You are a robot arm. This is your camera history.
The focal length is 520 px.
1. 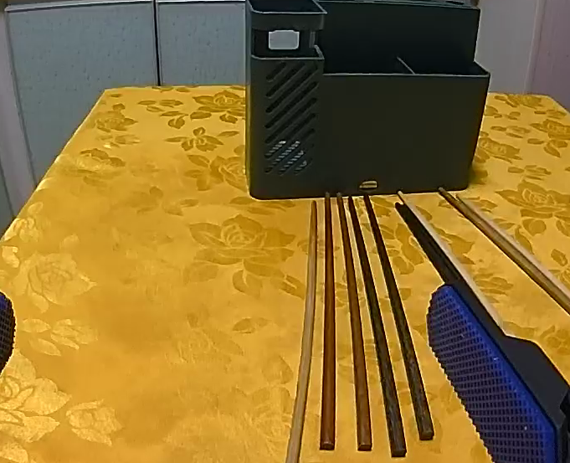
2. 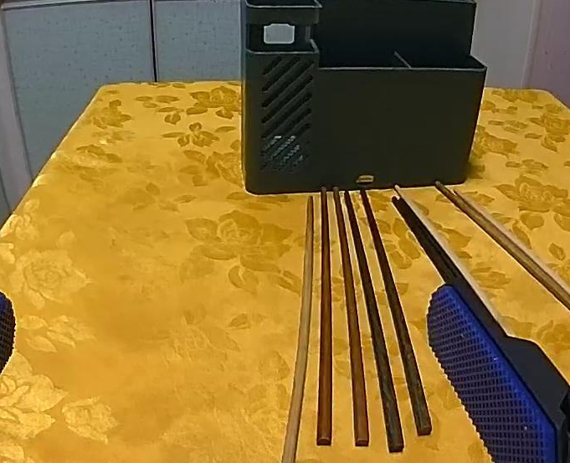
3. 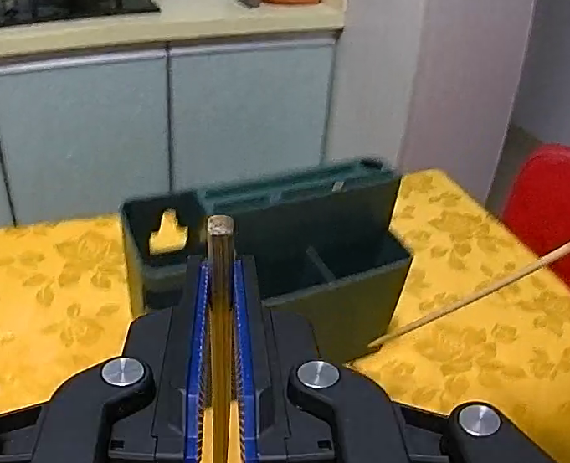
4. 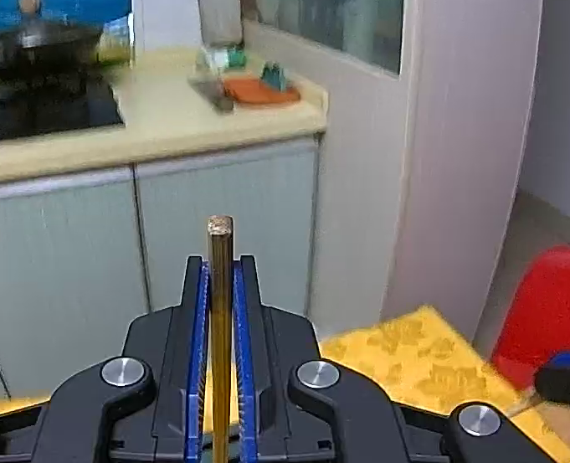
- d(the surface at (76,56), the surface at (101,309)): 21.0 inches
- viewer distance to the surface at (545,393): 7.5 inches
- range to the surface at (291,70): 43.8 inches
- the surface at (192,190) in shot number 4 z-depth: 38.3 inches
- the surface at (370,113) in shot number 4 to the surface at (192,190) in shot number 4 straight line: 14.3 inches
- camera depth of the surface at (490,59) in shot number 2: 40.7 inches
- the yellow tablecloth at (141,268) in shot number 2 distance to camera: 13.9 inches
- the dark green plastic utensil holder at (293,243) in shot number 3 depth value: 14.9 inches
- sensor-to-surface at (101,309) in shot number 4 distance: 40.1 inches
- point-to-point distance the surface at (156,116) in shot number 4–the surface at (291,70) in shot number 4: 13.0 inches
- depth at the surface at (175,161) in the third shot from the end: 19.0 inches
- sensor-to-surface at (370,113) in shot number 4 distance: 34.3 inches
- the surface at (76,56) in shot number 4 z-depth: 37.4 inches
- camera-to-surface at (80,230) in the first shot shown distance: 15.4 inches
